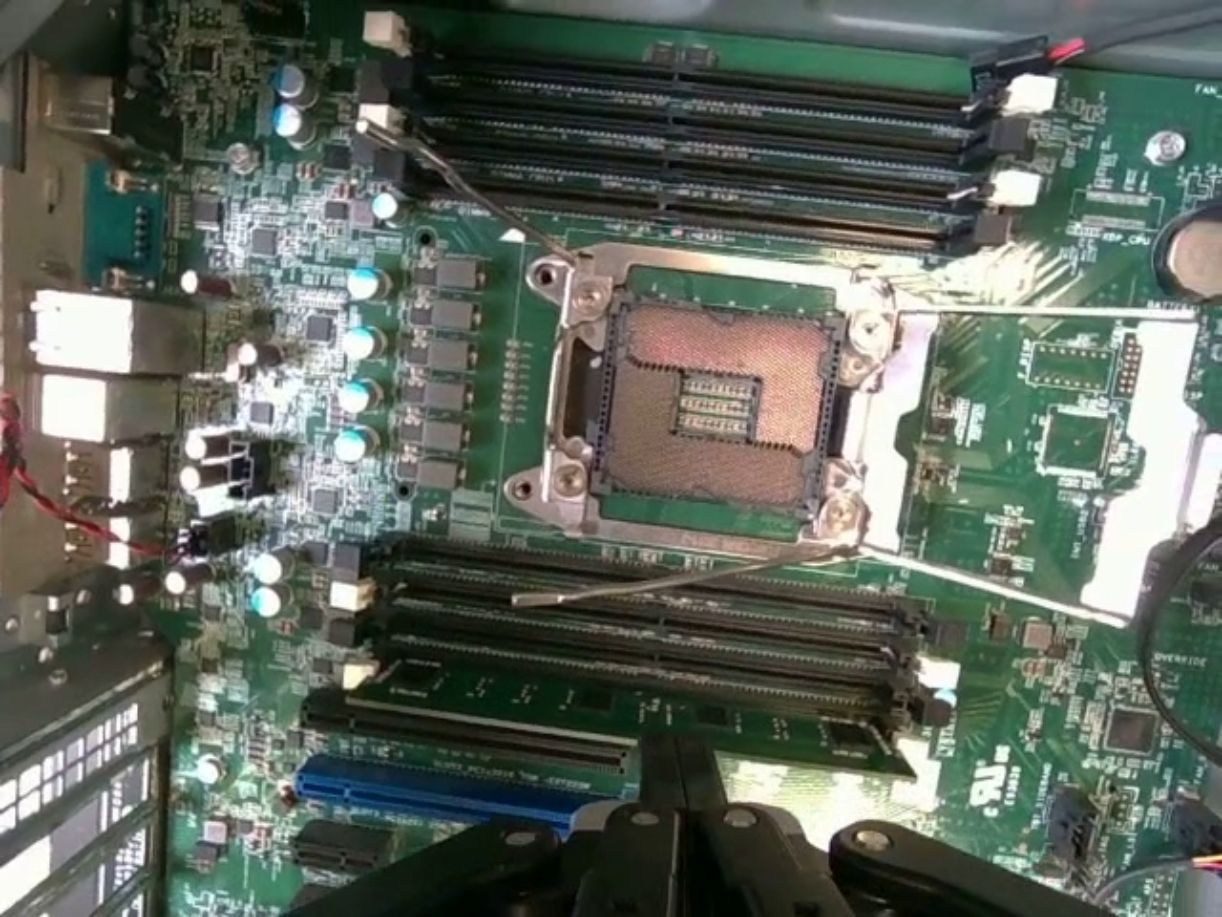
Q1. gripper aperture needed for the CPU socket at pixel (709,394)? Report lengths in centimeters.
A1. 5.9 centimeters

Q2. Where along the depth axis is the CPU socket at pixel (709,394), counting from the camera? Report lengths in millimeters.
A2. 196 millimeters

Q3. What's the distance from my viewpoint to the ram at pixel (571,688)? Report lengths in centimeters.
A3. 19.7 centimeters

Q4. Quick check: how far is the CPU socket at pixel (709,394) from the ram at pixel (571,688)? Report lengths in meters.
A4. 0.085 meters

